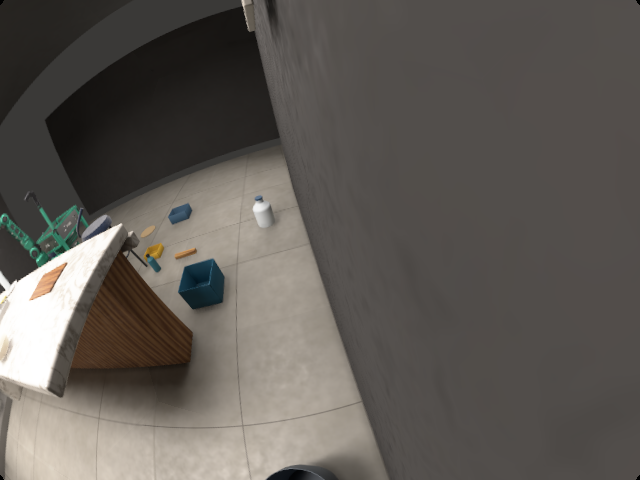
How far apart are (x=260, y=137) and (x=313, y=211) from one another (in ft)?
15.633

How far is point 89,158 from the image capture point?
12.113 ft

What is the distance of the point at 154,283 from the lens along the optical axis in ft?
6.320

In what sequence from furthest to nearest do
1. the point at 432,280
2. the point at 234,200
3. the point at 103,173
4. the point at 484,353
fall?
the point at 103,173, the point at 234,200, the point at 432,280, the point at 484,353

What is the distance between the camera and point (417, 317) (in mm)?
147

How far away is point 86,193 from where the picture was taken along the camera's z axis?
413.1 cm

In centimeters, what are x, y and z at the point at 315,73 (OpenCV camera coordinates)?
(-0.5, -18.1, 21.6)

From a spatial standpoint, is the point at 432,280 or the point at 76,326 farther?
the point at 76,326

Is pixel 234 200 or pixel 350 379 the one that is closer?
pixel 350 379

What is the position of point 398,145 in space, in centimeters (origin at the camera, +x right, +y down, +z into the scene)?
(4.0, -4.8, 11.2)

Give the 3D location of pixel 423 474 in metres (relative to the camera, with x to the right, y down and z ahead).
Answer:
(0.133, 0.302, 0.180)

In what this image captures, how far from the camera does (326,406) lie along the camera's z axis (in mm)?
1009

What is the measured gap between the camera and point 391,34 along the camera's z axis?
0.074 meters

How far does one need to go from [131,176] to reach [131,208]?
4.505 feet

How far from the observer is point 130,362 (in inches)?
46.37

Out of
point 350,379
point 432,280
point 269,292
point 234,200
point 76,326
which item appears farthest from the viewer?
point 234,200

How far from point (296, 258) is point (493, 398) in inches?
72.48

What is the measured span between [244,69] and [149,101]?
7.143 ft

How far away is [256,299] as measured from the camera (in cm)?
162.9

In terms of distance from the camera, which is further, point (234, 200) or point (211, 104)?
point (211, 104)

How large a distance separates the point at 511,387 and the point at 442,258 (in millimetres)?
67

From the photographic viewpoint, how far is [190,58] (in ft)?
10.916

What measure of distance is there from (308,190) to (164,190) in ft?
14.763
